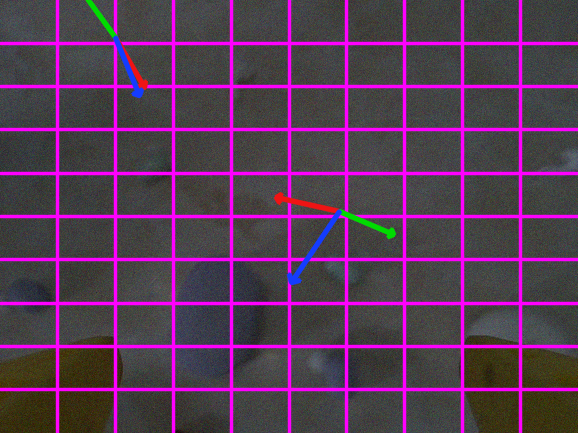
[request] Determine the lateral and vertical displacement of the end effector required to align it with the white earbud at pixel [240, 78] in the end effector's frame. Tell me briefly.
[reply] 3.8 centimetres to the left and 5.1 centimetres up.
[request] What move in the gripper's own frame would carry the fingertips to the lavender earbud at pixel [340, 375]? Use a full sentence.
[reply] Head 2.3 centimetres to the right, 7.0 centimetres down and 5.0 centimetres forward.
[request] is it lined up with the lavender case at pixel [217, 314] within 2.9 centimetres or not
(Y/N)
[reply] N
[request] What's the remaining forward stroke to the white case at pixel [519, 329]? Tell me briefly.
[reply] Looks like 5.8 centimetres.
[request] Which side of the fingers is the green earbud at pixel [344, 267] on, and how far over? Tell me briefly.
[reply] 2.8 centimetres to the right or so.
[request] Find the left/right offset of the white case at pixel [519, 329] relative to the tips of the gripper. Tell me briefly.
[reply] 10.8 centimetres to the right, roughly.
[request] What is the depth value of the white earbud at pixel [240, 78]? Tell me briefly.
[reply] Approximately 25.6 centimetres.
